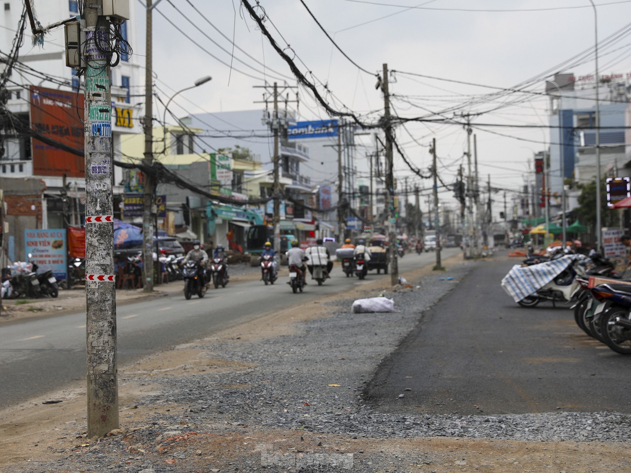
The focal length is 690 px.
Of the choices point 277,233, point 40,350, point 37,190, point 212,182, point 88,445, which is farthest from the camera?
point 212,182

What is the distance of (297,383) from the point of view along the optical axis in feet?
26.9

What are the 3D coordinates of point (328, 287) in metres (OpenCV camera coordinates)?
(0.51, 1.98, 26.70)

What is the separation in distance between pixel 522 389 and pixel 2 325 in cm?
1286

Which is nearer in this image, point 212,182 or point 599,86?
point 212,182

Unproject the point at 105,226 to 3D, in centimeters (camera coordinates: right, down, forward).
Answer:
(-177, -8, 582)

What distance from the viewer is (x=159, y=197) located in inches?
1086

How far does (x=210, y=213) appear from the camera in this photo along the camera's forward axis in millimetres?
50166

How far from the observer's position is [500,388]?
7.63 meters

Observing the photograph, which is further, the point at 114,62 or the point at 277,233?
the point at 277,233

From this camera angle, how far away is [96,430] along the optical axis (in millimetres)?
5656

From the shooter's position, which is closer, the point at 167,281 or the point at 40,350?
the point at 40,350

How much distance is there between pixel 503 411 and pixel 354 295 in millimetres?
16051

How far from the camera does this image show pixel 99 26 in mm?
5885

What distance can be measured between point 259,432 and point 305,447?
25.0 inches

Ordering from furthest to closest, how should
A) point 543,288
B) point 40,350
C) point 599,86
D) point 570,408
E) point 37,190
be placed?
point 599,86
point 37,190
point 543,288
point 40,350
point 570,408

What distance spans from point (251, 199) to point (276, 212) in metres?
15.3

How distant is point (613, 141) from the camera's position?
223 ft

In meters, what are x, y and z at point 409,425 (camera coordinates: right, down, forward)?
(0.82, 1.65, 6.06)

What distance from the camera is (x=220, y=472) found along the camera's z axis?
4.70 metres

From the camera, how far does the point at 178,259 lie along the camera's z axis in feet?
108

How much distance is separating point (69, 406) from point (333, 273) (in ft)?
102

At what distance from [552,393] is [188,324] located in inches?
370
